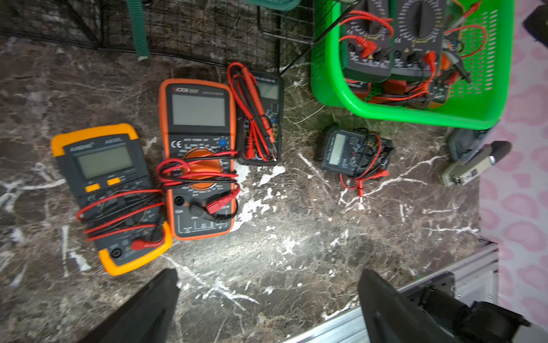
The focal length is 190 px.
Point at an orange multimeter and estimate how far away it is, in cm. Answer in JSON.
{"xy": [197, 175], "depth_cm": 21.3}
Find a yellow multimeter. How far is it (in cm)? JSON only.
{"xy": [100, 157], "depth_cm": 19.2}
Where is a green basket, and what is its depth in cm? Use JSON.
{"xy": [472, 109], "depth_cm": 35.6}
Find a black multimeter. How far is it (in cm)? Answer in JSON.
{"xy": [269, 82], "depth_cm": 25.7}
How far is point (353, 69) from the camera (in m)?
0.233
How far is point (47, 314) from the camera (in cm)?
21.3
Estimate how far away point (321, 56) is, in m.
0.258
